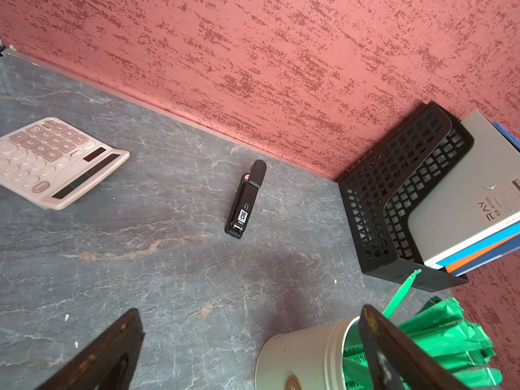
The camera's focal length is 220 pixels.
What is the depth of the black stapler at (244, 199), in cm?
40.5
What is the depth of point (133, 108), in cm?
43.8
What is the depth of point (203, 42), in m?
0.400
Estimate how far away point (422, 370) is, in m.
0.062
